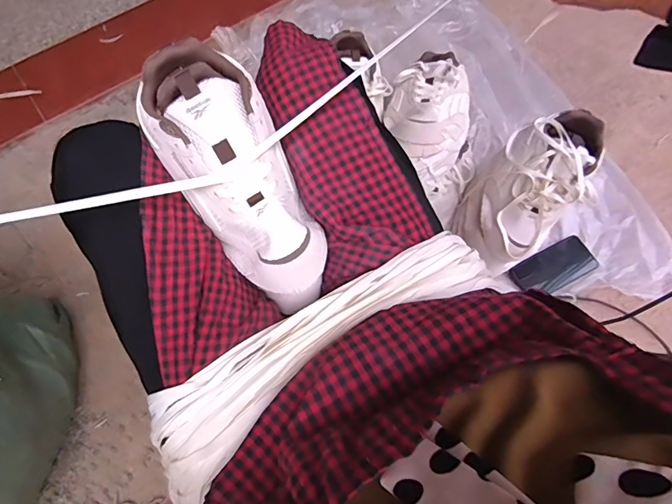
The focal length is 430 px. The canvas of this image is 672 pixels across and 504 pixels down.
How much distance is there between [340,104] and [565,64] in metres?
0.835

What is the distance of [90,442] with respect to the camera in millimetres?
712

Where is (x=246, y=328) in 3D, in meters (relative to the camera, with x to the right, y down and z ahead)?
(-0.082, 0.070, 0.392)

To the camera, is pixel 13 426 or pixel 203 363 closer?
pixel 203 363

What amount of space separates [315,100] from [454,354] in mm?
256

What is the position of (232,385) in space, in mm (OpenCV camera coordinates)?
(-88, 112, 363)

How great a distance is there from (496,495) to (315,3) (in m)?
1.054

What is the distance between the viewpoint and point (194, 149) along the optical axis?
37.0cm

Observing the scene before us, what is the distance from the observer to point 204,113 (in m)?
0.376

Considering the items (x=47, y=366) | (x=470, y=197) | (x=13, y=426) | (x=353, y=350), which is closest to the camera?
(x=353, y=350)

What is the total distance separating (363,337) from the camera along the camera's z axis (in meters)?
0.330

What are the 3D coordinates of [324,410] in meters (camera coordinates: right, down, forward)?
(-0.008, 0.109, 0.298)

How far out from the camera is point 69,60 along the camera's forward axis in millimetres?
921

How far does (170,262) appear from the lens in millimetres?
376

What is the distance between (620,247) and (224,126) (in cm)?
79.1

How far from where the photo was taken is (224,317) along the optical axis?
15.27 inches

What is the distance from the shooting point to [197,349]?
1.211ft

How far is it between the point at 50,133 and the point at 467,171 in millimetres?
822

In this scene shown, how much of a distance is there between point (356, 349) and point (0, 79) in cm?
104.4

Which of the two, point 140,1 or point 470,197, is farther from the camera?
point 140,1

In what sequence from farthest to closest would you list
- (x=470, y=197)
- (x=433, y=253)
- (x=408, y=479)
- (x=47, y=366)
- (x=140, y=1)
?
1. (x=140, y=1)
2. (x=470, y=197)
3. (x=47, y=366)
4. (x=433, y=253)
5. (x=408, y=479)

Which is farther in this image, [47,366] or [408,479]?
[47,366]

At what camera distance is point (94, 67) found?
35.82 inches
